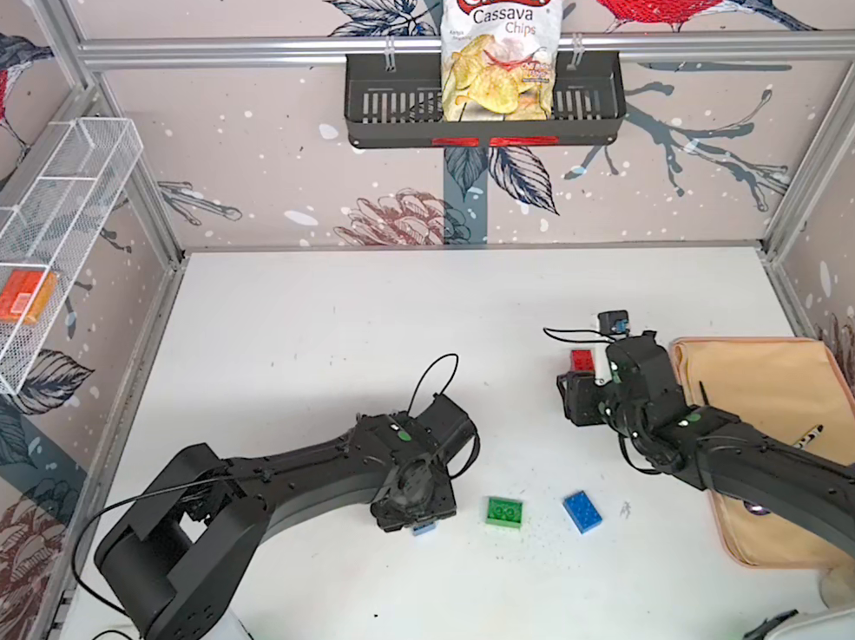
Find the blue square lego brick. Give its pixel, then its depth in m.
(582, 512), 0.877 m
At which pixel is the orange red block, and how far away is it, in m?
(23, 297), 0.723 m
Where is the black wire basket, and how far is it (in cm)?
(392, 100), 96.3 cm
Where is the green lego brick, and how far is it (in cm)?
(504, 512), 89.4 cm
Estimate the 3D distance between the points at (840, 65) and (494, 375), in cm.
75.2
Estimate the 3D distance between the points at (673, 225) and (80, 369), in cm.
108.9
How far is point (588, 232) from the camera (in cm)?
125.4
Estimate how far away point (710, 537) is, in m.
0.88
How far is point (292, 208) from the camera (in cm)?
121.9
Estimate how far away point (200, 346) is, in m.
1.10
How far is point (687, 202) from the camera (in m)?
1.23
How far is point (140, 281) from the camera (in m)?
1.18
